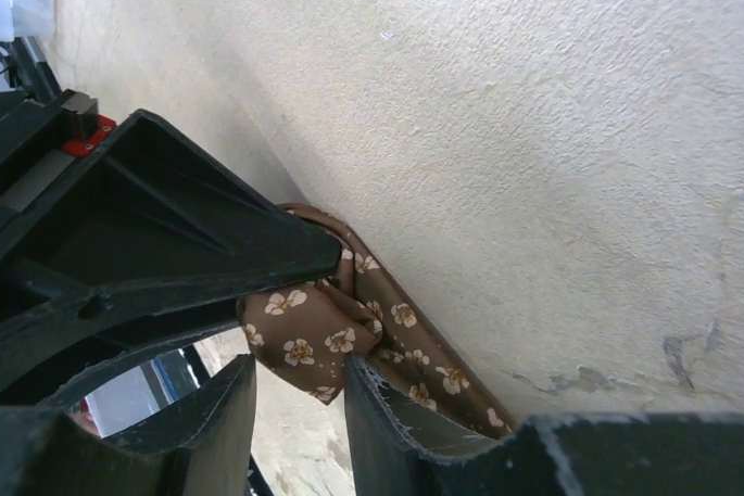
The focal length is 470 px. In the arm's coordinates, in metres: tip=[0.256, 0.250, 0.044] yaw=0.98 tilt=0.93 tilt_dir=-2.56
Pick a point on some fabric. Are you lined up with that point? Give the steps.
Fabric: at (338, 316)
Going straight down, the gripper lands at: (309, 350)
Error right in the picture ≈ 0.003 m
Error up in the picture ≈ 0.010 m
Picture right, in the arm's axes = (cos(yaw), sin(yaw)) = (cos(0.98), sin(0.98)) = (0.557, 0.830)
Picture up, in the arm's axes = (-sin(yaw), cos(yaw)) = (-0.830, 0.557)
Move = error right × picture right + error up × picture up = 0.003 × (0.557, 0.830) + 0.010 × (-0.830, 0.557) = (-0.007, 0.008) m
Target = tip + move = (0.256, 0.250) + (-0.007, 0.008) = (0.249, 0.258) m
Distance to move = √((-0.007)² + 0.008²) = 0.011 m
Lined up (within 0.02 m)? 0.011 < 0.02, so yes
